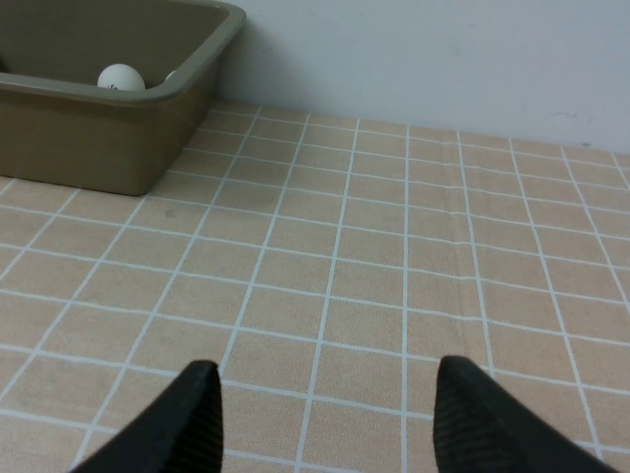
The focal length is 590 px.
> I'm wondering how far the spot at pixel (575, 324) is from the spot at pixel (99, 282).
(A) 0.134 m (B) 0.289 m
(B)
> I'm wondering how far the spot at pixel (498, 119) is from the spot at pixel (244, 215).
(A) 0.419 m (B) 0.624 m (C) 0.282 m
(C)
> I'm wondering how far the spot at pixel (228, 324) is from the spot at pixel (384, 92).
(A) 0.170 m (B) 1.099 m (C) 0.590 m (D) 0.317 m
(D)
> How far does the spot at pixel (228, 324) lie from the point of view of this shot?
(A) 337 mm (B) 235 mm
(A)
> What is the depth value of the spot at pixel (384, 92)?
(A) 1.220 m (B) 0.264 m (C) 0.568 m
(C)
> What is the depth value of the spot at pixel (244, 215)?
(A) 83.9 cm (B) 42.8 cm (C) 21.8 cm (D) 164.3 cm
(B)
